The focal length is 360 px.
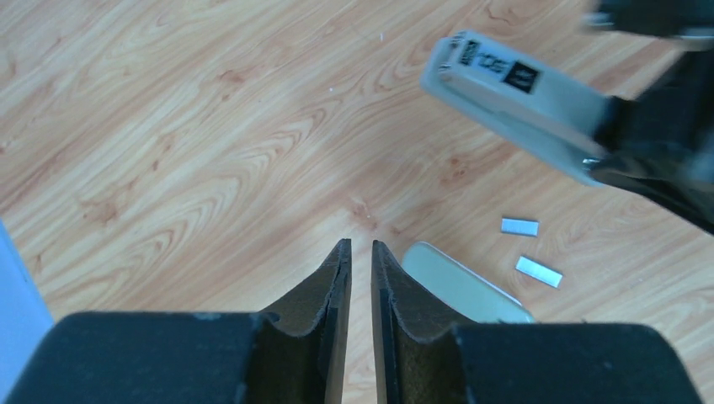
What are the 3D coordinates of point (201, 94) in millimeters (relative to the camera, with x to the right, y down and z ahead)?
(-156, -107, 348)

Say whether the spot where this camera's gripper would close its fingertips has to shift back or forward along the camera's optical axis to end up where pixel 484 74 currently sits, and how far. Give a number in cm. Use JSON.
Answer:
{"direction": "forward", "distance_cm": 3.7}

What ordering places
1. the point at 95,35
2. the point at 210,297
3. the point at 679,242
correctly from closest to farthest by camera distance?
the point at 679,242 → the point at 210,297 → the point at 95,35

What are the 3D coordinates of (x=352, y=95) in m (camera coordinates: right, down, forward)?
(-0.010, -0.099, 0.327)

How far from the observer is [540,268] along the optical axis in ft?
0.979

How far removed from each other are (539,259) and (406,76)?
7.60 inches

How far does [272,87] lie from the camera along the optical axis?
1.108 feet

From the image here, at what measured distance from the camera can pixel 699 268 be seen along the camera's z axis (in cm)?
28.2

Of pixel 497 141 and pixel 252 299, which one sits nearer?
pixel 497 141

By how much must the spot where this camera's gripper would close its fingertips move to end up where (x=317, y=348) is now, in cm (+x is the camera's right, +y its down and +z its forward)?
(-0.5, 0.1, -10.2)

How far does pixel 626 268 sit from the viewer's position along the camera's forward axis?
28.9 centimetres

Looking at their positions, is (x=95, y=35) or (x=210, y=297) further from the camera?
(x=95, y=35)

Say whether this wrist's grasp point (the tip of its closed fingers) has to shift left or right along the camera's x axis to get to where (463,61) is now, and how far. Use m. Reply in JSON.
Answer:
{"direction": "right", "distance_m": 0.053}

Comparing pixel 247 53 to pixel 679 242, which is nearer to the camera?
pixel 679 242

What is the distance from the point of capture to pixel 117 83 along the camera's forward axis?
0.362 m

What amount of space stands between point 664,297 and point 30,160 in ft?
1.980

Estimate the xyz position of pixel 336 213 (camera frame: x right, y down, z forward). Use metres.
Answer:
(-0.024, 0.007, 0.325)

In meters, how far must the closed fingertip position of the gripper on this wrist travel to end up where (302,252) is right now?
0.189

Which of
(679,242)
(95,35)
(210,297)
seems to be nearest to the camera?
(679,242)

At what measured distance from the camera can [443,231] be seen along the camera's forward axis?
31.2cm

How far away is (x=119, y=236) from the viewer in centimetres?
35.6

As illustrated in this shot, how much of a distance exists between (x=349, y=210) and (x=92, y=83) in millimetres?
297

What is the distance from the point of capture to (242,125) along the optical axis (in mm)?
341

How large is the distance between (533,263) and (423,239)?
91mm

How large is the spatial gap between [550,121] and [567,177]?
129mm

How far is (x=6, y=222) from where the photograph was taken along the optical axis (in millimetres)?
376

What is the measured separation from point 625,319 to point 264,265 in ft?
1.004
